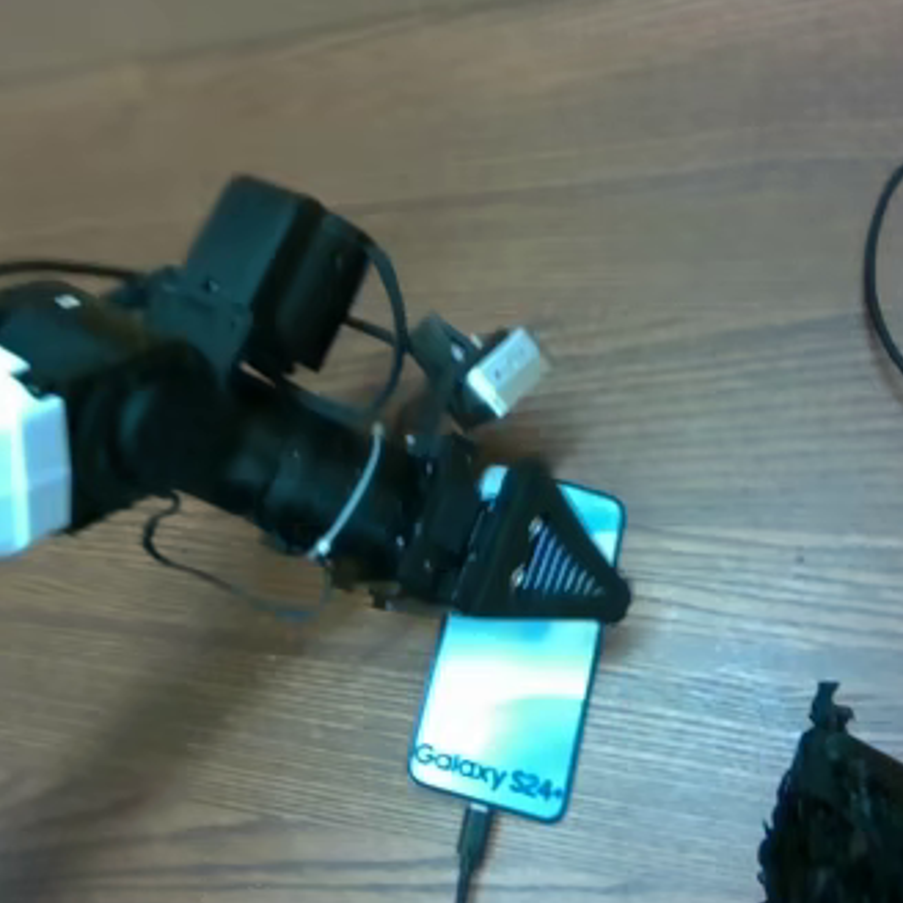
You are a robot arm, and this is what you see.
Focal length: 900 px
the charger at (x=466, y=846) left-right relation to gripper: right
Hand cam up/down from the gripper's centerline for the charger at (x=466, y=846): down
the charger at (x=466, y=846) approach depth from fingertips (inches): 9
